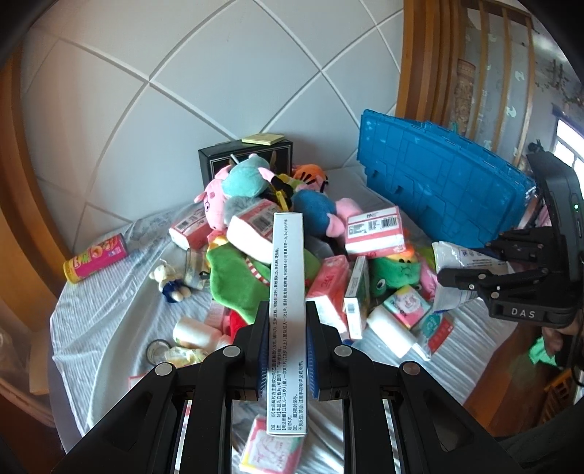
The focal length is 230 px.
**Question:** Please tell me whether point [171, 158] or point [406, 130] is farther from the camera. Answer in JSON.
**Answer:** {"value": "point [171, 158]"}

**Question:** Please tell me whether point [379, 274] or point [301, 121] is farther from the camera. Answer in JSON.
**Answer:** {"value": "point [301, 121]"}

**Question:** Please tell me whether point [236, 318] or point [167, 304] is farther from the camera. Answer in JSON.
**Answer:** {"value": "point [167, 304]"}

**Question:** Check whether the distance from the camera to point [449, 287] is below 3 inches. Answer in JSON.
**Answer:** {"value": false}

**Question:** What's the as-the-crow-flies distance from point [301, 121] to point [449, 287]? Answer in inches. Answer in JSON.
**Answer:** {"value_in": 31.4}

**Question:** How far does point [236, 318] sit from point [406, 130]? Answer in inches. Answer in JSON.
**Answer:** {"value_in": 25.0}

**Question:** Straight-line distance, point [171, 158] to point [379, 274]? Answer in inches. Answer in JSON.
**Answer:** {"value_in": 26.8}

